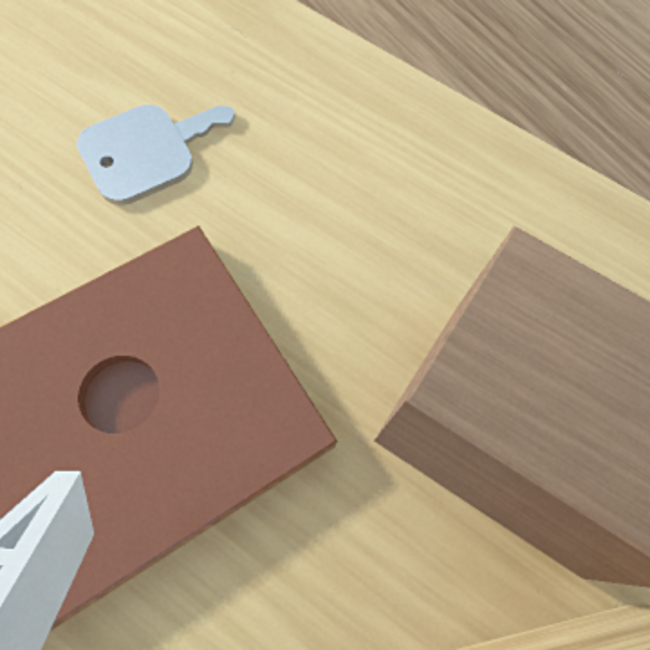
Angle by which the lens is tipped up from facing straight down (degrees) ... 21
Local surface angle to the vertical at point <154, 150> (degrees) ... 90
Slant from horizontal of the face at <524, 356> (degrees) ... 0
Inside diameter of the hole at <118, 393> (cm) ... 2
